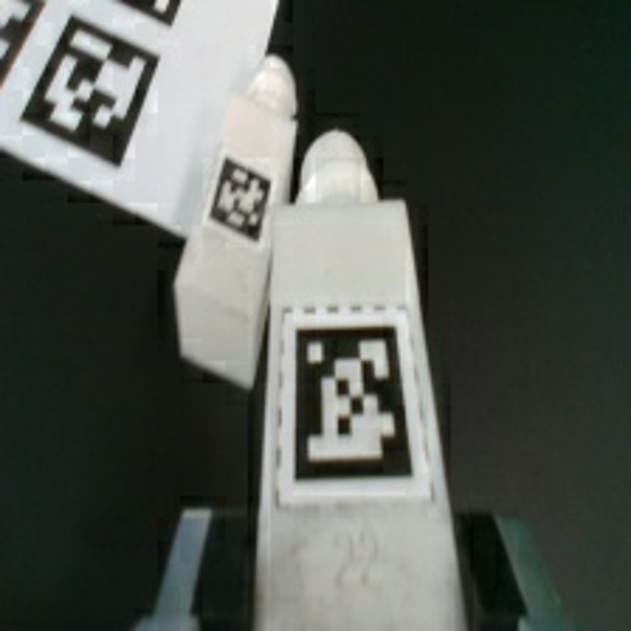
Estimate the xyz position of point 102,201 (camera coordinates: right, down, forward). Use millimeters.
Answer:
(-98, -28, 202)

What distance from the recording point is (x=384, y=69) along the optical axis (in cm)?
26.6

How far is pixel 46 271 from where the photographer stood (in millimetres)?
187

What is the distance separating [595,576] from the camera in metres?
0.19

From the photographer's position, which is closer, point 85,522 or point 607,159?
point 85,522

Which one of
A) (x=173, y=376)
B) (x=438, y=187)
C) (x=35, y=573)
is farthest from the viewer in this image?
(x=438, y=187)

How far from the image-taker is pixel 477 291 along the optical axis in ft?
0.74

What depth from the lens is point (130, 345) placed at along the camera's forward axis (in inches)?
7.24

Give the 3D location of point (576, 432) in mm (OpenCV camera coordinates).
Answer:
(121, 32, 211)

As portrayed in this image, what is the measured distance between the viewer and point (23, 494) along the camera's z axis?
16.0 cm

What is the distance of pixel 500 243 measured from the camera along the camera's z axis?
239mm

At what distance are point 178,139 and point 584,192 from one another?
0.23 m

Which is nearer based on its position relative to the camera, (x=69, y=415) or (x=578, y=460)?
(x=69, y=415)

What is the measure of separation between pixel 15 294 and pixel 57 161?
41 mm

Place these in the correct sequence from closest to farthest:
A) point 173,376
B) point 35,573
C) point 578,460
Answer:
point 35,573 < point 173,376 < point 578,460

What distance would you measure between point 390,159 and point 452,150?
39mm

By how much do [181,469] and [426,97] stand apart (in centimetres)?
18.3

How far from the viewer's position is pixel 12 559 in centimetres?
15.3

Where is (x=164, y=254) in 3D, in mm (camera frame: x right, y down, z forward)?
(-70, -14, 200)

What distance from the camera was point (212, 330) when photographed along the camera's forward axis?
17.2 cm

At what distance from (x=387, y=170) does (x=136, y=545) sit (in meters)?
0.16

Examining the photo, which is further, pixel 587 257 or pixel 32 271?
pixel 587 257

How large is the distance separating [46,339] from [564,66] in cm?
31.6
